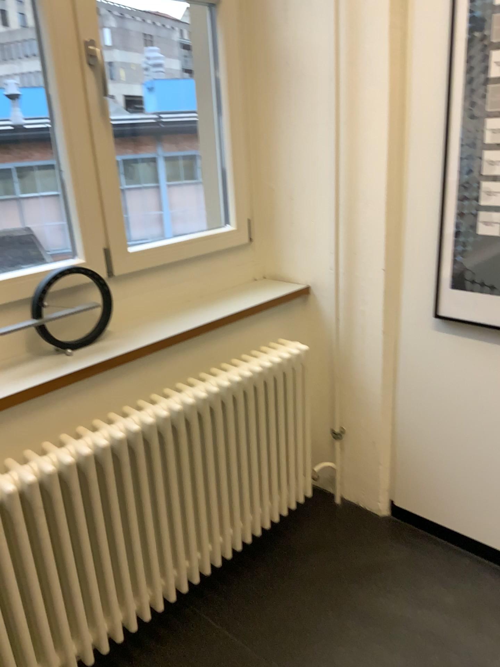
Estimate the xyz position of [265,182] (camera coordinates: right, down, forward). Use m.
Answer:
(0.06, -0.52, 2.03)

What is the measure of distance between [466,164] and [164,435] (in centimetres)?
112

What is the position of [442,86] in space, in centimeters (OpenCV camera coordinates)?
(53, -66, 152)

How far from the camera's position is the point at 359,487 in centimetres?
216

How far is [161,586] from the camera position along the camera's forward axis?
1.63 metres

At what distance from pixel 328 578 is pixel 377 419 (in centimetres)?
57

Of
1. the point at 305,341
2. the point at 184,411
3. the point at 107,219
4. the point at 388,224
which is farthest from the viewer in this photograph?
the point at 305,341

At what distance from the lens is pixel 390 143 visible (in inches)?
66.4

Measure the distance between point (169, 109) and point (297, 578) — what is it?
1822mm

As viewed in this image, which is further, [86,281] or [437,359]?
[437,359]

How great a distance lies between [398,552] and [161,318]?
115cm

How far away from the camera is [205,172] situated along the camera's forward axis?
7.10ft

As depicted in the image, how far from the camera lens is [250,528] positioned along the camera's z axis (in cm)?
193

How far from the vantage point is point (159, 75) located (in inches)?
87.8

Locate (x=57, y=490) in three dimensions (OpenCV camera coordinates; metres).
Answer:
(-0.45, 0.38, 1.30)

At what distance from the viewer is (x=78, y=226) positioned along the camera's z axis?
1583 mm

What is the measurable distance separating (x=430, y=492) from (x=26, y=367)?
1.41 meters

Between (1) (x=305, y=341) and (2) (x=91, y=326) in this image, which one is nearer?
(2) (x=91, y=326)

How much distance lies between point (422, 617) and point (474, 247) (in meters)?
1.11

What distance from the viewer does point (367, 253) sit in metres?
1.83

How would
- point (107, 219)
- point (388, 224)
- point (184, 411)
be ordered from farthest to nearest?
1. point (388, 224)
2. point (107, 219)
3. point (184, 411)

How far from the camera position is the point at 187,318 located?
5.71ft

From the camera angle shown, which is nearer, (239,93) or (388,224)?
(388,224)
